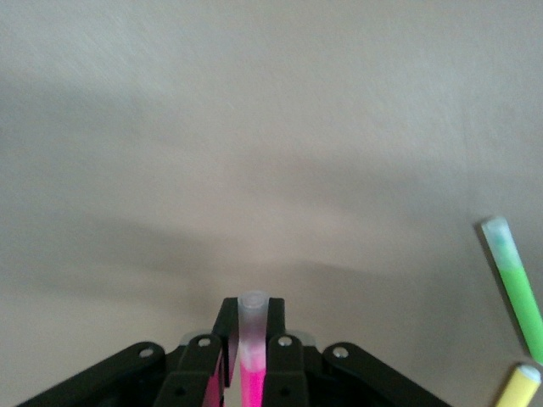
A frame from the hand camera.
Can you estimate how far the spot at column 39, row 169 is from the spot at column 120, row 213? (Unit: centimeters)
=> 5.9
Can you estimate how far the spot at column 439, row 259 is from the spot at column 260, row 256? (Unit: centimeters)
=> 12.9
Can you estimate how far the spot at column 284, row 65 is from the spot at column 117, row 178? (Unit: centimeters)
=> 13.1
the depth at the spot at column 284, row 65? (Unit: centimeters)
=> 19.9
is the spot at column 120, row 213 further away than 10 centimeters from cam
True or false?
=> true
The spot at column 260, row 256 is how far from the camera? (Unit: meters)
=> 0.236
